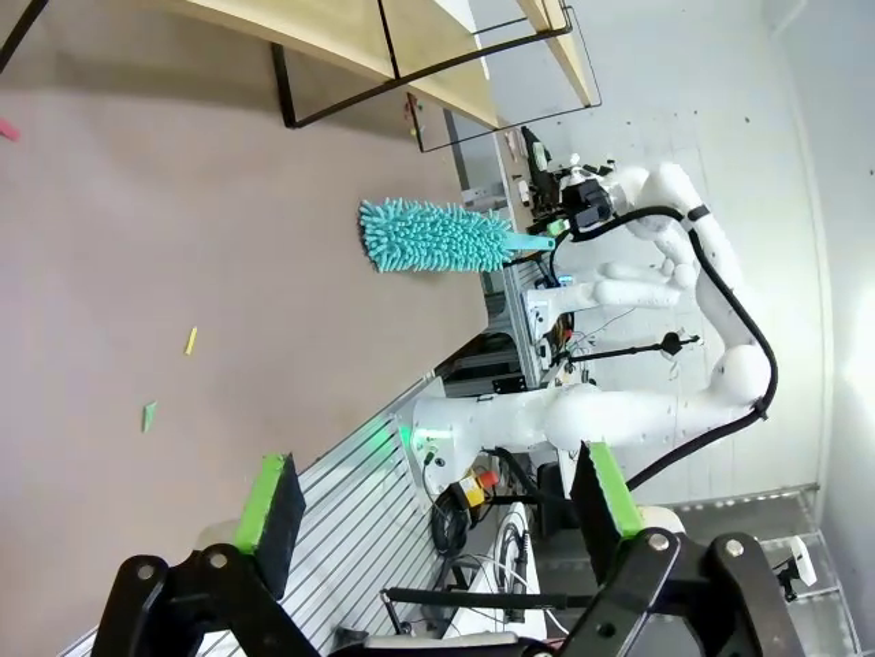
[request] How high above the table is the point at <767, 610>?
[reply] 15.7 inches
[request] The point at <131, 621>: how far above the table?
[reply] 11.4 inches
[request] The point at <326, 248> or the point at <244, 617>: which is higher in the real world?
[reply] the point at <244, 617>
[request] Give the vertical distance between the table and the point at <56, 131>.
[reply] 0.0 inches
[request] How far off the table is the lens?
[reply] 14.9 inches
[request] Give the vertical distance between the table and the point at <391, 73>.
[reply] 6.3 inches
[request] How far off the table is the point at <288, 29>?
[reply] 6.2 inches
